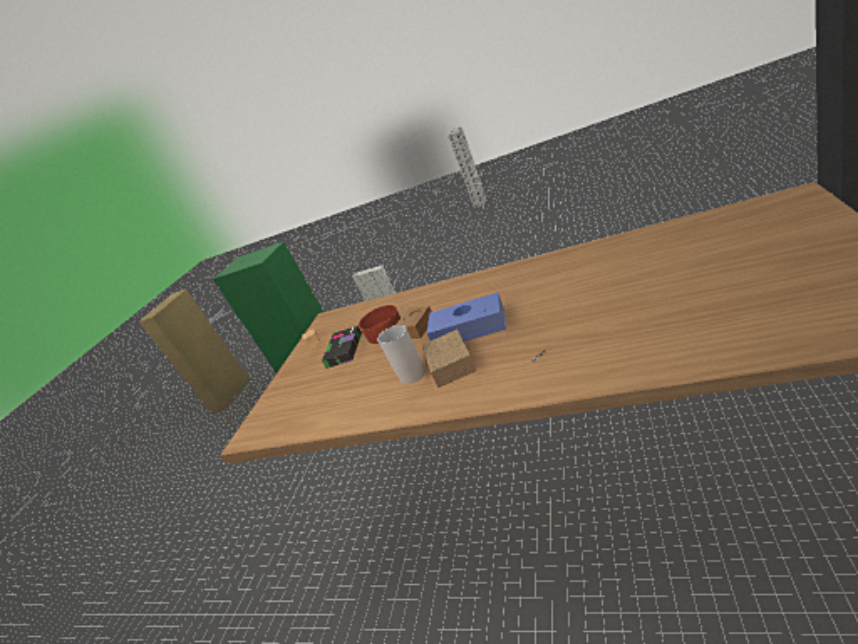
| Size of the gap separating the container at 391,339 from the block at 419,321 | 0.107 m |
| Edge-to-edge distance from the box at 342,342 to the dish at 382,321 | 0.020 m |
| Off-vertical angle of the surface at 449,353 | 89 degrees |
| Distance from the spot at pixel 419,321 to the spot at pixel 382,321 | 0.165 m |
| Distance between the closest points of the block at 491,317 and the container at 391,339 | 0.054 m |
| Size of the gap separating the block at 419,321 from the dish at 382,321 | 0.015 m |
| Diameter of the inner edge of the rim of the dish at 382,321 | 0.100 m |
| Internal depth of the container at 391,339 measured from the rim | 0.104 m |
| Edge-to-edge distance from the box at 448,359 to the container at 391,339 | 0.012 m |
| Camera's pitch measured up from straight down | 63 degrees |
